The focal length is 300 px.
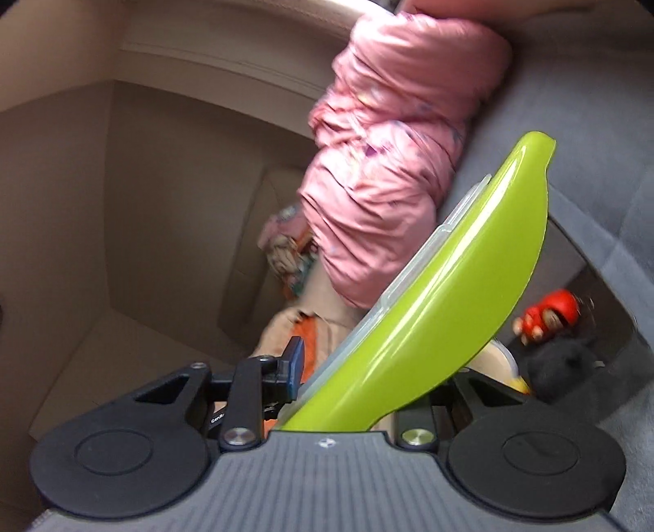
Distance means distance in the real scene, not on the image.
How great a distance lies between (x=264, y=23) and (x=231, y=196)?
1.256m

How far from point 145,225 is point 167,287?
27.31 inches

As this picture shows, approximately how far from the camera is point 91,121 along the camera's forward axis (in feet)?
4.549

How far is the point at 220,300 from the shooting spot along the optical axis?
2707mm

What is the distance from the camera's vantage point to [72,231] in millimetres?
1682

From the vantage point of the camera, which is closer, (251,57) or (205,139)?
(251,57)

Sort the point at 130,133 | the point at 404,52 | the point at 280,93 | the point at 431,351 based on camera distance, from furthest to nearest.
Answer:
the point at 130,133
the point at 280,93
the point at 404,52
the point at 431,351

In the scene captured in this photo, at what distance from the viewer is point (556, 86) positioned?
0.382 metres

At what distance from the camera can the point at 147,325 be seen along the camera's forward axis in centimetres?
305.7

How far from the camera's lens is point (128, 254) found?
2.392 metres

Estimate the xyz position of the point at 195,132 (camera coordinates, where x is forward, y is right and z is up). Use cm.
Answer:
(174.5, -91.6, 97.7)

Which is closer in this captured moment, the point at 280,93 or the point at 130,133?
the point at 280,93

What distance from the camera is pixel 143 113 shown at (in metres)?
1.597

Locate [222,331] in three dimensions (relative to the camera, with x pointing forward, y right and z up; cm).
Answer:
(298.8, -111.7, -55.6)

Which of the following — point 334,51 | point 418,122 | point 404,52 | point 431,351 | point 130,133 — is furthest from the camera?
point 130,133

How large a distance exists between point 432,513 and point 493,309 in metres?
0.055

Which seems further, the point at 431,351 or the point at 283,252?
the point at 283,252

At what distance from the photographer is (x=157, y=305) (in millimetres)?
2830

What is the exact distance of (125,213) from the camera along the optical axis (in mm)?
2121

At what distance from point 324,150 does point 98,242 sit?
240.4 cm

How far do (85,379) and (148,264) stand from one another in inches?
51.77

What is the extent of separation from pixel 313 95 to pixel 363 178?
0.999 meters

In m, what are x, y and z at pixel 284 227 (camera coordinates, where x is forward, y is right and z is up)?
(1.850, -0.287, 0.309)
